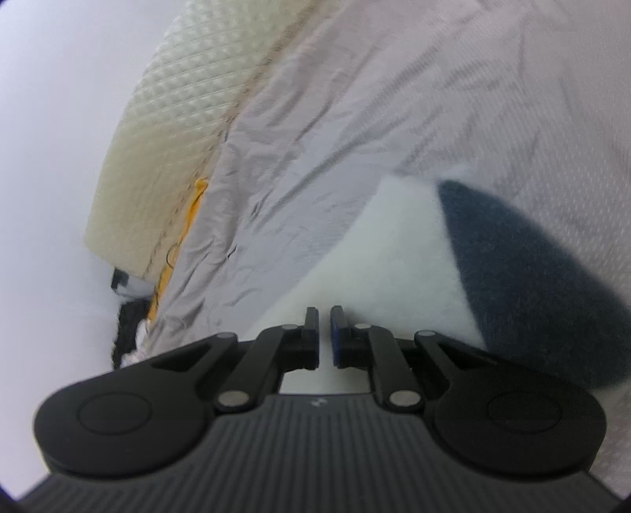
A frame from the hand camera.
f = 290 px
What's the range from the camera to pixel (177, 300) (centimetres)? about 75.8 centimetres
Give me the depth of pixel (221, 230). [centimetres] about 73.2 centimetres
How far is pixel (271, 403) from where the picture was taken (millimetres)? about 57 millimetres
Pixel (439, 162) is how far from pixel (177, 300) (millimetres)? about 761 millimetres
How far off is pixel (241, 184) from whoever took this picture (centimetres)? about 68.7 centimetres
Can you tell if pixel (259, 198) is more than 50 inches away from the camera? no
